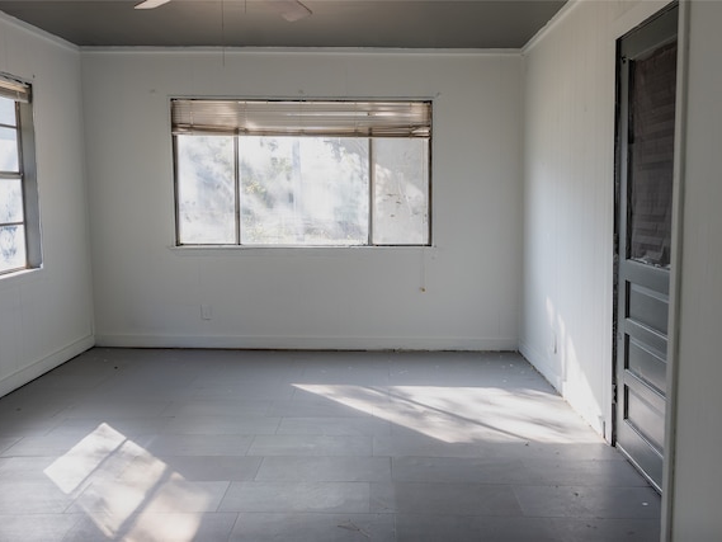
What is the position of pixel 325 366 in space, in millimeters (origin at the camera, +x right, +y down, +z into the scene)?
(-288, 774, 5371)

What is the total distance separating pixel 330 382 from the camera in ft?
16.1

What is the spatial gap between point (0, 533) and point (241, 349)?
3.27 meters

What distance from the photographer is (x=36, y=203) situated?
505 cm

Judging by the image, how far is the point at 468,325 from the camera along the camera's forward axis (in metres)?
5.89

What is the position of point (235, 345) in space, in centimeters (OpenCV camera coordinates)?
(-113, 67, 596)

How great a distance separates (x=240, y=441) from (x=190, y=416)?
1.87ft

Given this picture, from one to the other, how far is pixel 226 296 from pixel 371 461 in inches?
114

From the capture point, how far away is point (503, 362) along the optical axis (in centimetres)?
548

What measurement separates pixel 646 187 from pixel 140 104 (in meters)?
4.32

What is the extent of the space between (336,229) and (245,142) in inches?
43.6

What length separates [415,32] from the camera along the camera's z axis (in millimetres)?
5121

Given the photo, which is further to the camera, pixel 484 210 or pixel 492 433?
pixel 484 210

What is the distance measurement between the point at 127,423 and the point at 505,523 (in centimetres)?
239

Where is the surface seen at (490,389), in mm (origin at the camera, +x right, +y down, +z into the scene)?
(931, 849, 4736)

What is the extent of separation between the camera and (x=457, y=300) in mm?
5878

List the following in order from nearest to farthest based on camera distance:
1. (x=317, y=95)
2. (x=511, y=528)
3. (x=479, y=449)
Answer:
(x=511, y=528), (x=479, y=449), (x=317, y=95)

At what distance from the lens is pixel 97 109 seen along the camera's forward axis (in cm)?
580

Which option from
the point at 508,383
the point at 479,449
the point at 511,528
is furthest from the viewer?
the point at 508,383

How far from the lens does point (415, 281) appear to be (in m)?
5.87

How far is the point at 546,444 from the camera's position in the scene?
144 inches

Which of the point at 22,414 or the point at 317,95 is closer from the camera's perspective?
the point at 22,414

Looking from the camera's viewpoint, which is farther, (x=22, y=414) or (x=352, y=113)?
(x=352, y=113)
